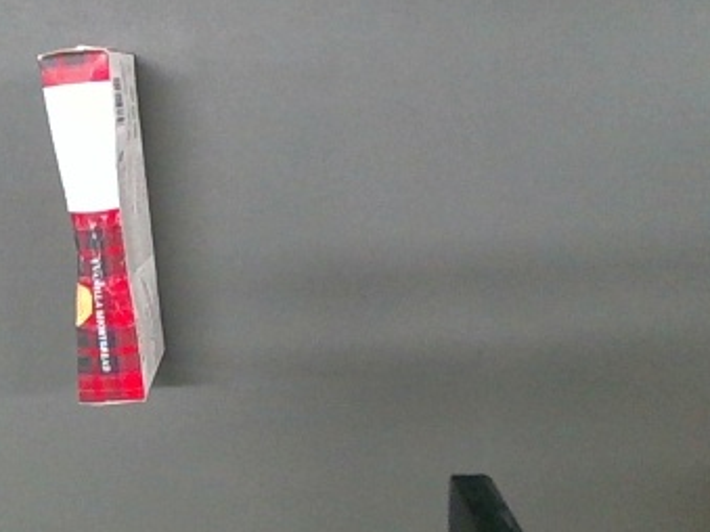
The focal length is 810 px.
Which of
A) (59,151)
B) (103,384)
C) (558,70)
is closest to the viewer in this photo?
(59,151)

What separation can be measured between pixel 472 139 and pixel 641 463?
0.265 metres

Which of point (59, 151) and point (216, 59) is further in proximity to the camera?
point (216, 59)

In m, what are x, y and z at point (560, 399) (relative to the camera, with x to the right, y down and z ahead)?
(0.140, 0.091, 0.585)

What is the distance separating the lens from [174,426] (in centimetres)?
55.7

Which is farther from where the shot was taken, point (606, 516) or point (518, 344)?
point (606, 516)

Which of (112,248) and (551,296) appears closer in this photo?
(112,248)

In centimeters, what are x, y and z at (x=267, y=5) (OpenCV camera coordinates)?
(-5.5, -16.2, 49.3)

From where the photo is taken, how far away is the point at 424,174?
532 millimetres

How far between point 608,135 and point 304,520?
336 millimetres

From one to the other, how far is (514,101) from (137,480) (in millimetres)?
362

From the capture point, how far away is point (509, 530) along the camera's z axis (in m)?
0.122

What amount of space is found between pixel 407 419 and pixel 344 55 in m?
0.253

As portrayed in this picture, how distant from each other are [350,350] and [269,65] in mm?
198

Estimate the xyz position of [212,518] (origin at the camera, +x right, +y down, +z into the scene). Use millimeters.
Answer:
(-102, 179, 580)

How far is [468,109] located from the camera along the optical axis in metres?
0.524

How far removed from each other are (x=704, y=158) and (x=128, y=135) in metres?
0.369

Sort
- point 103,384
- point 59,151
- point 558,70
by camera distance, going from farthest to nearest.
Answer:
point 558,70, point 103,384, point 59,151

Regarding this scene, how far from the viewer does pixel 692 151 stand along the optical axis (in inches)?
21.58

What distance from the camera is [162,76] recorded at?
1.627 ft

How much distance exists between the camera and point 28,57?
0.490m

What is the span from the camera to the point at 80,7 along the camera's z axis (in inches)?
18.88

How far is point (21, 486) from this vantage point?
557 millimetres
